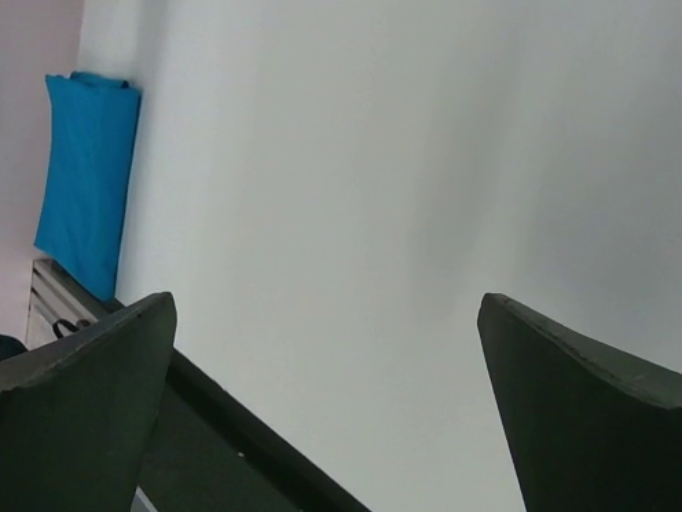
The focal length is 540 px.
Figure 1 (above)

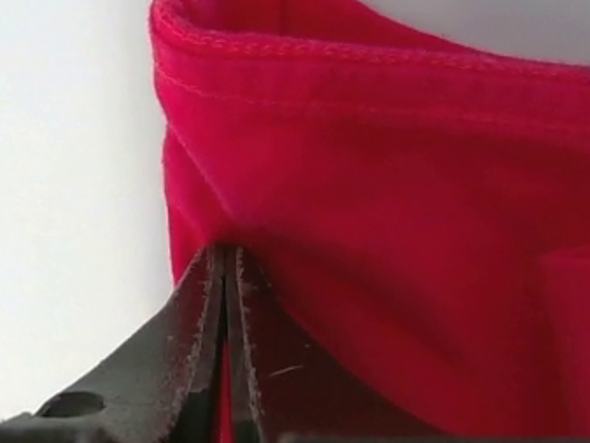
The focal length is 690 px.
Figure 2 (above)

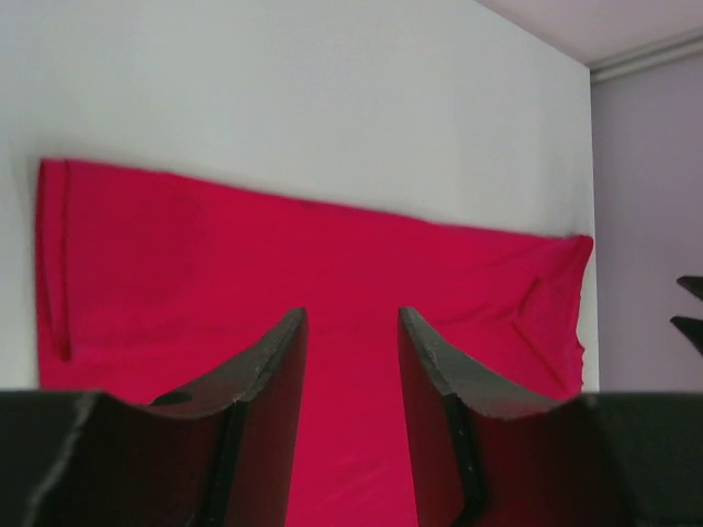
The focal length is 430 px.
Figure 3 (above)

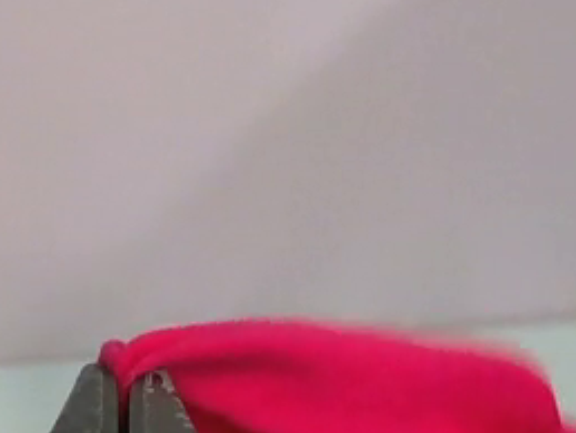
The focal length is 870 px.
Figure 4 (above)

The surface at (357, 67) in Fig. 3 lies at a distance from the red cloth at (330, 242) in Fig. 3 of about 0.15 meters.
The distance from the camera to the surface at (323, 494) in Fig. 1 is 0.38 meters.
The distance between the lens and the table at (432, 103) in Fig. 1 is 0.32 meters.
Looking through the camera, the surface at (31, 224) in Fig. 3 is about 0.21 meters away.
